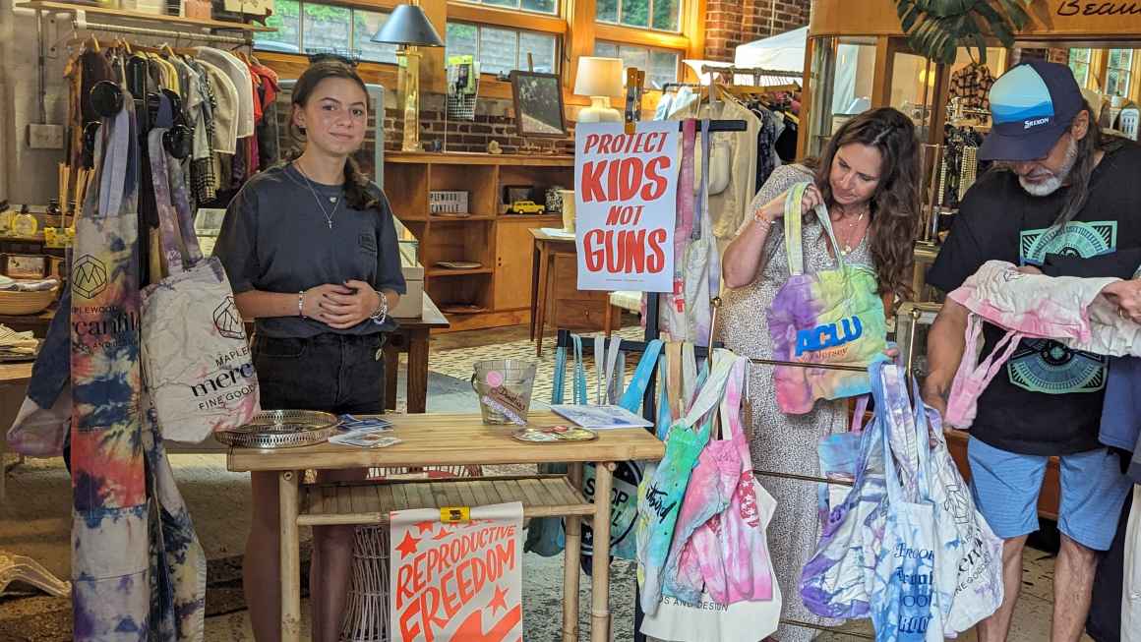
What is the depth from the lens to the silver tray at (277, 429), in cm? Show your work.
Edge pixels: (218, 433), (336, 432)
Physical size across the line of sight ≈ 22.7 cm
Size in the image = √((336 − 218)² + (433 − 432)²) = 118 px
Focal length ≈ 1130 px
Distance from the camera = focal length × physical size ÷ size in the image = 1130 × 22.7 ÷ 118 = 217.4 cm
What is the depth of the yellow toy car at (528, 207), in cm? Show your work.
Edge pixels: (507, 207), (544, 207)
Physical size across the line of sight ≈ 26.6 cm
Size in the image = 544 − 507 = 37 px
Distance from the camera = focal length × physical size ÷ size in the image = 1130 × 26.6 ÷ 37 = 812.4 cm
